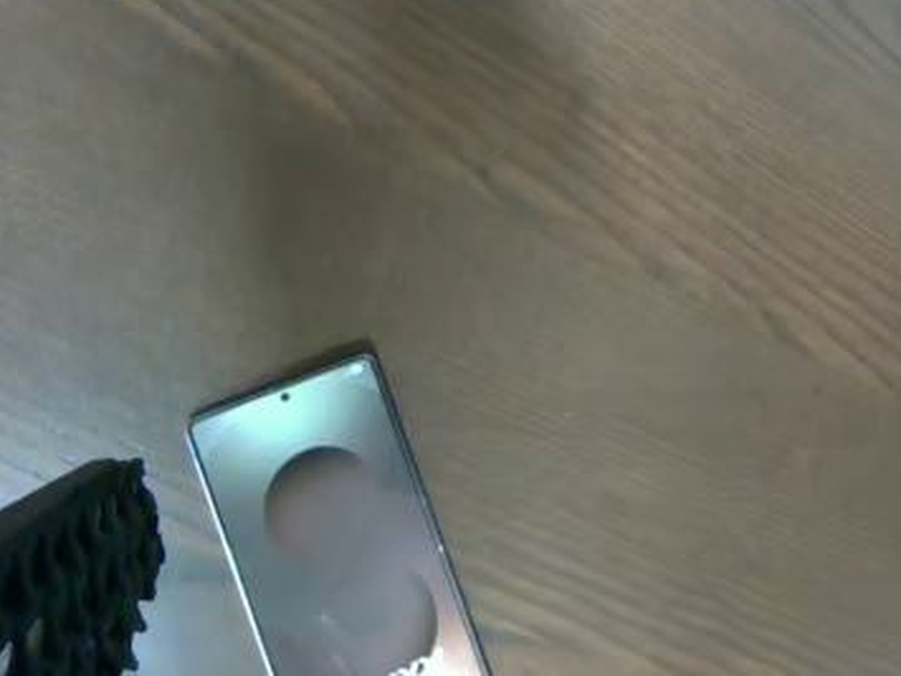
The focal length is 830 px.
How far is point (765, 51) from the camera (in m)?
0.49
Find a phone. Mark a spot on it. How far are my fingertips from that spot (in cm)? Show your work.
Where the fingertips would meet: pixel (563, 512), depth ≈ 9.5 cm
Phone: pixel (302, 456), depth ≈ 34.1 cm
Forward = object depth - fingertip depth = 34.1 - 9.5 = 24.6 cm
Right of the fingertips ≈ -11.1 cm
Down from the fingertips ≈ 6.4 cm
Straight-line distance = √(forward² + right² + down²) = √(24.6² + (-11.1)² + 6.4²) = 27.7 cm
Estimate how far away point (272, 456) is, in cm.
33.5
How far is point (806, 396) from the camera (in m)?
0.46
